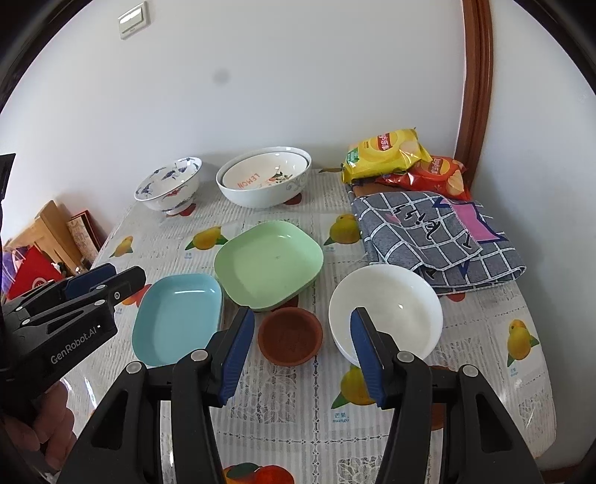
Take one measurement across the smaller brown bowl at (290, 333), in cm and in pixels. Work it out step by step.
Physical span ≈ 7.2 cm
Edges: (257, 336), (322, 336)
Span in the image = 322 - 257 = 65 px
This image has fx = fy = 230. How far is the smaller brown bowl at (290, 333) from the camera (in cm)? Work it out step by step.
Depth = focal length * physical span / span in the image = 230 * 7.2 / 65 = 25.5 cm
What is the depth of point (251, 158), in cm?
49.6
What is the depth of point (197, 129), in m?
0.47
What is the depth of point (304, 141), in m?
0.51
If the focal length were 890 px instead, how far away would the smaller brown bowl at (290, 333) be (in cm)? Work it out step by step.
Depth = focal length * physical span / span in the image = 890 * 7.2 / 65 = 98.6 cm
